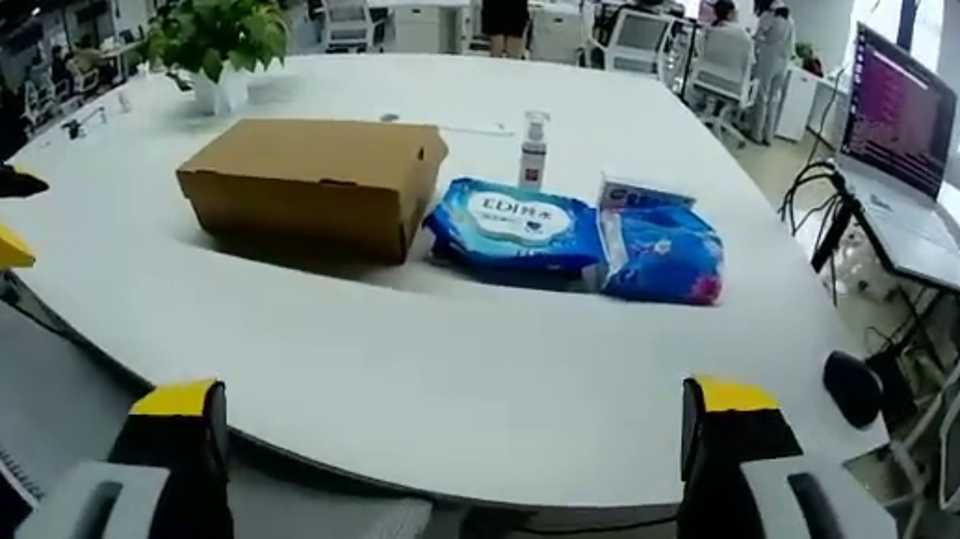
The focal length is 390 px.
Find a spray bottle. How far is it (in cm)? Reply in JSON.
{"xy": [533, 151], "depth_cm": 43.6}
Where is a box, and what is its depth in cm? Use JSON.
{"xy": [344, 188], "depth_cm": 36.3}
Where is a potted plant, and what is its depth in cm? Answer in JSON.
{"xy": [216, 39], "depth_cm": 68.3}
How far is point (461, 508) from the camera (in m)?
0.214
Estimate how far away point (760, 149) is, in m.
2.586
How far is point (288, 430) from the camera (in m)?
0.245
